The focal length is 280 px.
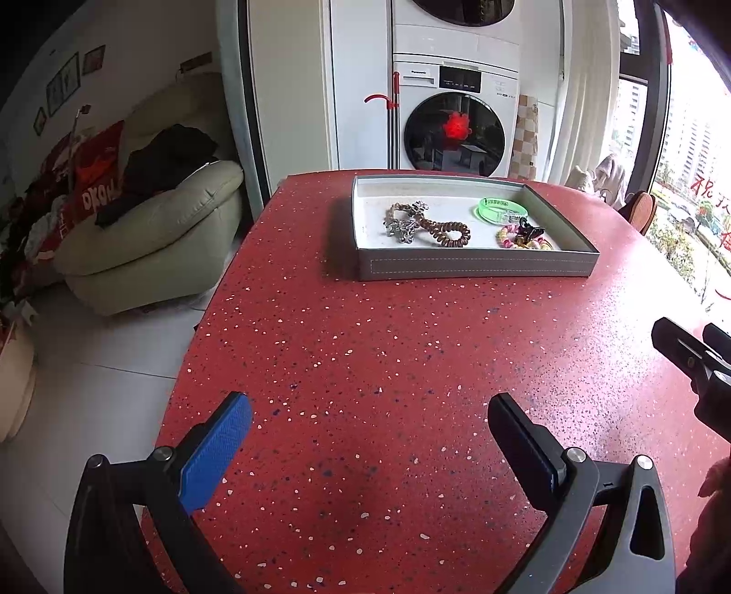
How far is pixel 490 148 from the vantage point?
1111 mm

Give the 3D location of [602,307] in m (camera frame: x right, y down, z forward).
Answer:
(0.263, -0.005, 0.235)

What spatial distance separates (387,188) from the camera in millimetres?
402

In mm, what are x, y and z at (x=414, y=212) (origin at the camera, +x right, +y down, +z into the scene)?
(58, -126, 337)

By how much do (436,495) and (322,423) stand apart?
8.6 cm

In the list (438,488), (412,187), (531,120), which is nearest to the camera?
(438,488)

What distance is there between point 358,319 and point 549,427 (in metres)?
0.175

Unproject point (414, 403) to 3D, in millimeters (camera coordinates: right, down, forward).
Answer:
(31, 61, 181)

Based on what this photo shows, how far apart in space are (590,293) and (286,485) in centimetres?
35.0

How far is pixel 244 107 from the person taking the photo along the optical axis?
0.761m

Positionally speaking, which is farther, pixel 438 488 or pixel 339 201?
pixel 339 201

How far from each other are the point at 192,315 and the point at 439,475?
3.817 feet

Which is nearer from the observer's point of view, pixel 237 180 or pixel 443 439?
pixel 443 439

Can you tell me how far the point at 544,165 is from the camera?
1247mm

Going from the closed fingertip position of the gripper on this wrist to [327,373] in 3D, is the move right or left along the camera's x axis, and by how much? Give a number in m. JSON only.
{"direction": "left", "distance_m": 0.029}

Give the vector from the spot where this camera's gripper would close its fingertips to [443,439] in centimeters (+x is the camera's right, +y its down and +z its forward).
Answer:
(4.8, 4.6, 3.1)

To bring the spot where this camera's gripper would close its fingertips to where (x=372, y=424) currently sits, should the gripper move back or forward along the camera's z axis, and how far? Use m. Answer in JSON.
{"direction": "forward", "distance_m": 0.041}

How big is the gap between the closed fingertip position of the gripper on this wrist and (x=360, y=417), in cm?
5.7

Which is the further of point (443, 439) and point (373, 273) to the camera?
point (373, 273)

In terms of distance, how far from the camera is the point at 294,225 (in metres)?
0.362

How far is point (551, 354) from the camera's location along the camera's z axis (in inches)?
7.88

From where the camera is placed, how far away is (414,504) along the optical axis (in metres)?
0.133

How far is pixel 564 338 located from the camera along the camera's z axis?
210 millimetres

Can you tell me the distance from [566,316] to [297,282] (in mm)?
272

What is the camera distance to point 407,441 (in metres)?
0.162

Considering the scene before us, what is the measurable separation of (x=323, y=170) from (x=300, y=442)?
1.031 m

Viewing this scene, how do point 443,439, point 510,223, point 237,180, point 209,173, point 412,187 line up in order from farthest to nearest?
point 237,180
point 209,173
point 412,187
point 510,223
point 443,439
